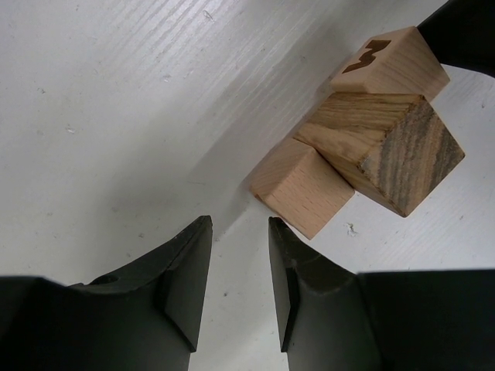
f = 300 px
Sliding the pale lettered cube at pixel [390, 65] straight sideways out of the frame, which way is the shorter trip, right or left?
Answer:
right
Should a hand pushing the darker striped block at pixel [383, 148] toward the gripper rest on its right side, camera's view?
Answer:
yes
